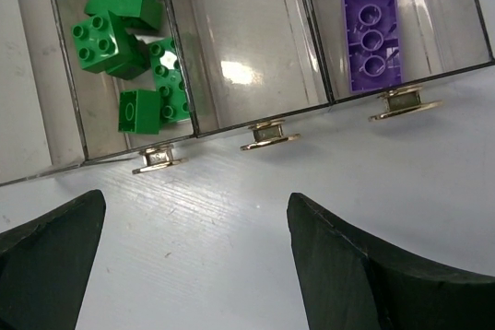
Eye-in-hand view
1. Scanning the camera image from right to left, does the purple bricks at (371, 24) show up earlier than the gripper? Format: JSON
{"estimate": "yes"}
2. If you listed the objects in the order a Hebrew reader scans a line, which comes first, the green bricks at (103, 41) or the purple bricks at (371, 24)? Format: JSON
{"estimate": "the purple bricks"}
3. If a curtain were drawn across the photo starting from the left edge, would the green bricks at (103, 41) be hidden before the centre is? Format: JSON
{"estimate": "yes"}
